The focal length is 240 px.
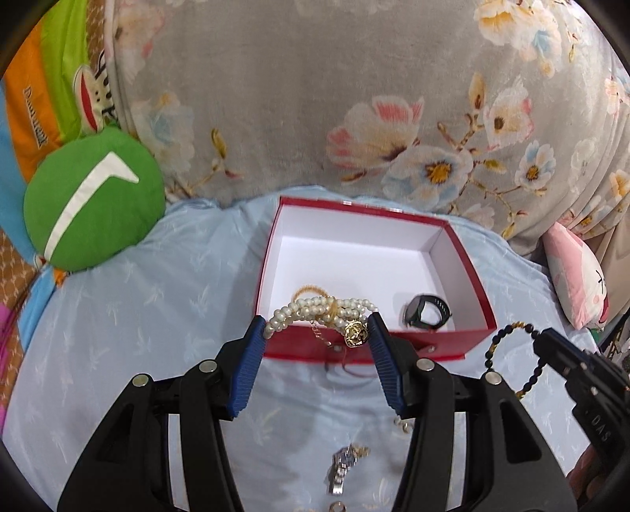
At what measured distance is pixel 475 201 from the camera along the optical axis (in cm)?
53.6

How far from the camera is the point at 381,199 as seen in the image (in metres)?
0.554

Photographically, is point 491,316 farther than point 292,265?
No

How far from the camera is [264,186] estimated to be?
0.517 meters

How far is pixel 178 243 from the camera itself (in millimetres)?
424

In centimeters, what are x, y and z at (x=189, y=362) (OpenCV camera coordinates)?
(-16.5, 14.1, 26.6)

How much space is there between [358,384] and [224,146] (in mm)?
480

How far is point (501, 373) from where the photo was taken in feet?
0.961

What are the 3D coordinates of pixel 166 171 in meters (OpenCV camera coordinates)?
(-0.352, -0.199, 0.472)

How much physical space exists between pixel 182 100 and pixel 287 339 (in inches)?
18.00

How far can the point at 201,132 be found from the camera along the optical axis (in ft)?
1.319

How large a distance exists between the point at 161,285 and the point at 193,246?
0.336ft

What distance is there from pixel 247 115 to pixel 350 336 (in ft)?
1.403

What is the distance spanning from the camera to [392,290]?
1.328 feet

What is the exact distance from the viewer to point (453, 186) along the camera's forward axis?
51.1 cm

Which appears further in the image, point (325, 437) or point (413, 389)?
point (325, 437)

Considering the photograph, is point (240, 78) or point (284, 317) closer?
point (284, 317)

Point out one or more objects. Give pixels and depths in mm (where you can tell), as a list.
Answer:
- pink cushion [577,275]
- floral pillow [315,98]: 364 mm
- black watch [427,310]
- green round cushion [92,199]
- red box [450,281]: 399 mm
- silver watch [342,466]
